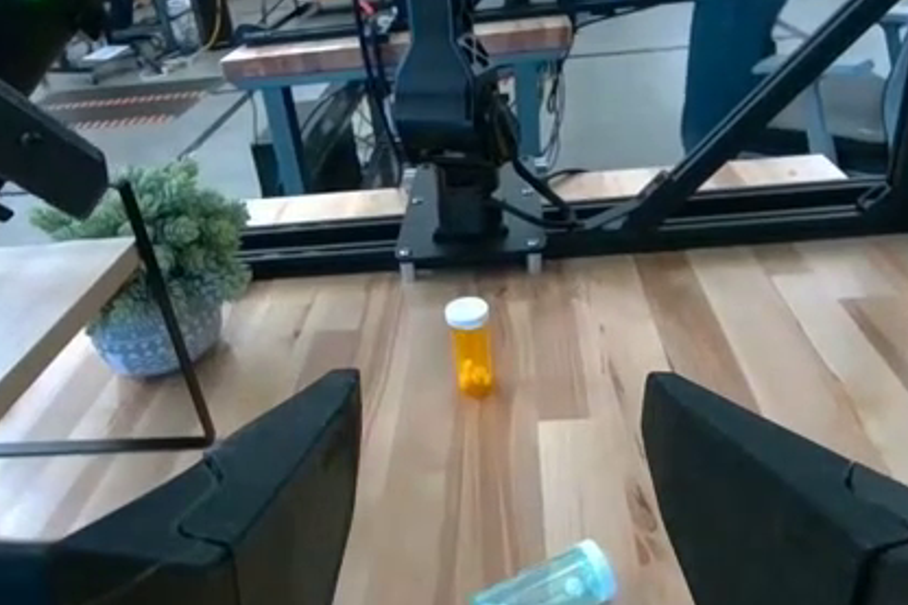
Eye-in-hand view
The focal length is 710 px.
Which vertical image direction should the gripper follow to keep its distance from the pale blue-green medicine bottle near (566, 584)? up
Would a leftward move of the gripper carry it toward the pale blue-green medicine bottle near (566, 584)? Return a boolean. false
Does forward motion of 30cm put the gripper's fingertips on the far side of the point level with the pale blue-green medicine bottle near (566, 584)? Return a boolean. true
